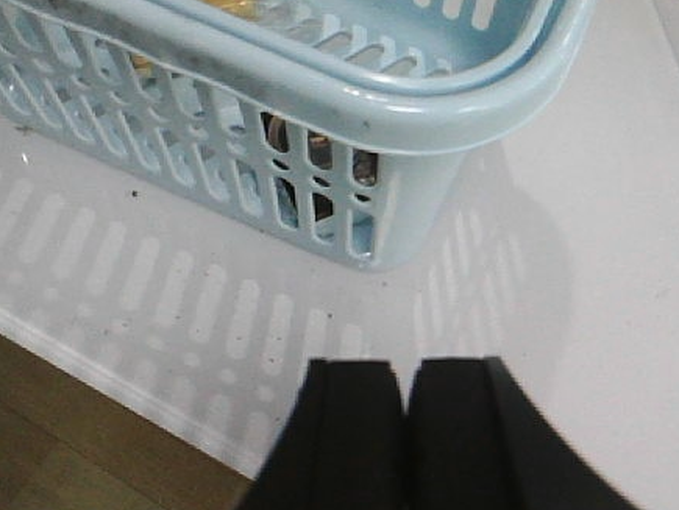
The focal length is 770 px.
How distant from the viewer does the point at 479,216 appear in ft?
1.39

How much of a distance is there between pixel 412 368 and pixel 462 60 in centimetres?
19.6

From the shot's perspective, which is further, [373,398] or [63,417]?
[63,417]

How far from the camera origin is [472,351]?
388mm

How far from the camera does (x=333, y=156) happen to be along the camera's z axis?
0.29 metres

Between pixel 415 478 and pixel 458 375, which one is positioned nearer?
pixel 415 478

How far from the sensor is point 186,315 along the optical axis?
0.39 m

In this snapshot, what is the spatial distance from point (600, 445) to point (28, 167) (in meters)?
0.33

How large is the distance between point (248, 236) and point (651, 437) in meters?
0.23

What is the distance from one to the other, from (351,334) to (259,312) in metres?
0.05

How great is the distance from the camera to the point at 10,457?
1.14 m

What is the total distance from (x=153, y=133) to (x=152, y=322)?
96 mm

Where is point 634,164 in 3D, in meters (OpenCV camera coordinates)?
(0.174, -0.053, 0.442)

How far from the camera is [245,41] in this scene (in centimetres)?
23.6

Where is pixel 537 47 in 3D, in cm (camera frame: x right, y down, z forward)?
(6.3, -6.6, 23.7)

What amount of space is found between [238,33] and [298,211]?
0.13 m

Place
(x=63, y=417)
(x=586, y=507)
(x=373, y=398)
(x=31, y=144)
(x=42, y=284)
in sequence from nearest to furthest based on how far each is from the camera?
1. (x=586, y=507)
2. (x=373, y=398)
3. (x=42, y=284)
4. (x=31, y=144)
5. (x=63, y=417)

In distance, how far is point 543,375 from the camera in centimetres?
38.3

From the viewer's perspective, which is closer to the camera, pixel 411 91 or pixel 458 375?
pixel 458 375

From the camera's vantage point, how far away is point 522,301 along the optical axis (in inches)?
15.77

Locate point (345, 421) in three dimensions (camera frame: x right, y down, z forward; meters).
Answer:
(0.001, 0.021, 0.100)

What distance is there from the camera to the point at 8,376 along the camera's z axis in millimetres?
1188

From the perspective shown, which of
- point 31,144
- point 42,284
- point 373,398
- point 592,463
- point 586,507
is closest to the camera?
point 586,507
